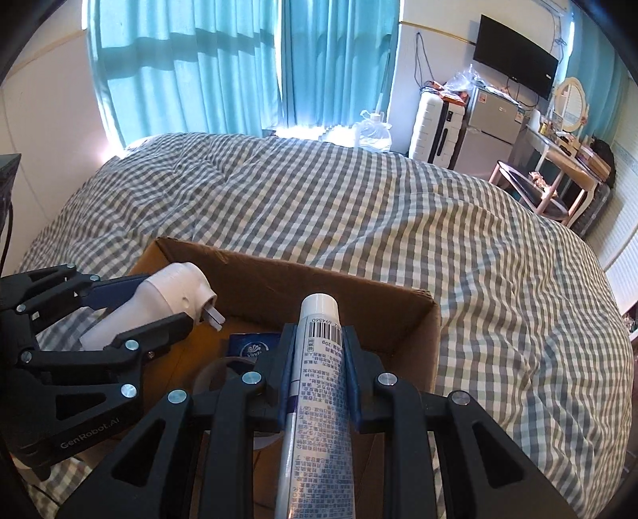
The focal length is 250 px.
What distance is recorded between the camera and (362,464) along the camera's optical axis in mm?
156

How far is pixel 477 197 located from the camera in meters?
0.330

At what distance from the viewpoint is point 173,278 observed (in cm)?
13.6

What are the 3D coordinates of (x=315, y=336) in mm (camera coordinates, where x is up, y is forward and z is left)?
(-28, 99, 1)

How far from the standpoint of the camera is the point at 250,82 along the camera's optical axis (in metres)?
1.247

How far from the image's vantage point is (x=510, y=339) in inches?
8.16

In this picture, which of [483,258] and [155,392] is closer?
[155,392]

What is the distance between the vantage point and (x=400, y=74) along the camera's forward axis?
136.5cm

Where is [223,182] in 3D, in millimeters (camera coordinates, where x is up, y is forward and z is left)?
(147, 382, 163)

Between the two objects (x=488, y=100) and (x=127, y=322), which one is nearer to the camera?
(x=127, y=322)

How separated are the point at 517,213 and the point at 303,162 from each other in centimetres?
39.9

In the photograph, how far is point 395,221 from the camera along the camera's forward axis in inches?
11.69

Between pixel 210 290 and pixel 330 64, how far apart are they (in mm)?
2131

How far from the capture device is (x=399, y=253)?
11.06 inches

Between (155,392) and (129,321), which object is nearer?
(129,321)

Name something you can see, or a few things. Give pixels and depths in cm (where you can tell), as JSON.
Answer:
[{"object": "dressing table", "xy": [558, 160]}, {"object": "box", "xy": [399, 319], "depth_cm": 15.4}, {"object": "small fridge", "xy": [491, 128], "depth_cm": 113.7}, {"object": "white suitcase", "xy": [433, 128], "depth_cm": 128.5}, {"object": "blue packet", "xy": [253, 345], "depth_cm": 20.1}, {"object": "white printed tube", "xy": [315, 383], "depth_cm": 8.1}]

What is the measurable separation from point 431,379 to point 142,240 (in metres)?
0.358

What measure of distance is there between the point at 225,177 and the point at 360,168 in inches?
9.22
